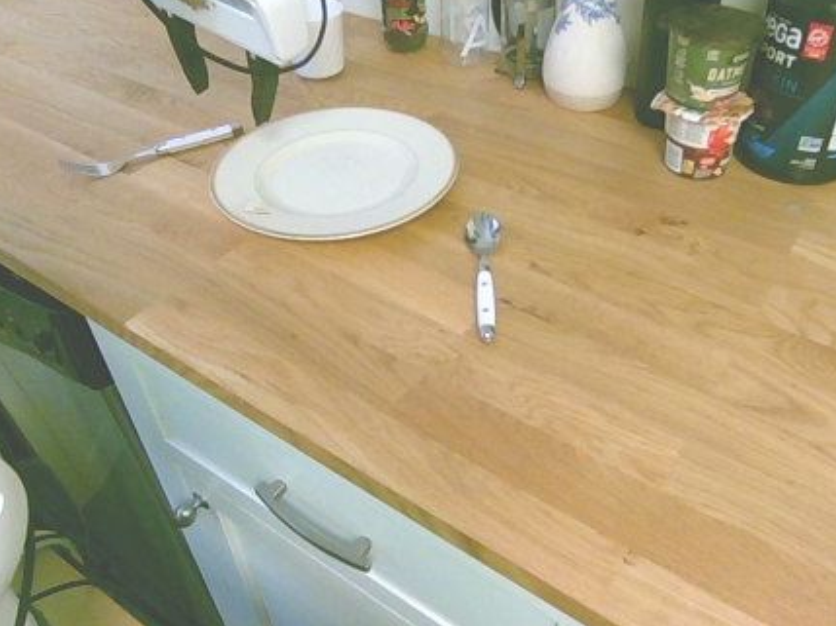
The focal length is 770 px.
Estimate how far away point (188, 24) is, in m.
0.746
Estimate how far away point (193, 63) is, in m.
0.775
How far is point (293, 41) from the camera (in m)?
0.673
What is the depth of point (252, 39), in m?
0.679
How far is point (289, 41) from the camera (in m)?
0.669
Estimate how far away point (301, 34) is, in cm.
67.8
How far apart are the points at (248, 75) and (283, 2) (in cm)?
10.5
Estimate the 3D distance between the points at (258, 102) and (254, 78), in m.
0.027
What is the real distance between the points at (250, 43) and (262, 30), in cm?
2.7
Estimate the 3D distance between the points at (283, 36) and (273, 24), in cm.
1.6
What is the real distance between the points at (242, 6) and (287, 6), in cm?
4.3
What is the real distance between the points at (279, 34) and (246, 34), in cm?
4.2
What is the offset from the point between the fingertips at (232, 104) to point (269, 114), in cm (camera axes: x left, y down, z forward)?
-4.4, 1.4, -2.0
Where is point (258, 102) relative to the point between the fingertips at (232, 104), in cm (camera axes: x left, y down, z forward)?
-4.0, 0.7, -4.6
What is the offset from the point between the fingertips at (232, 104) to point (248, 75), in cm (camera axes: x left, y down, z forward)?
-3.6, -1.5, -6.5
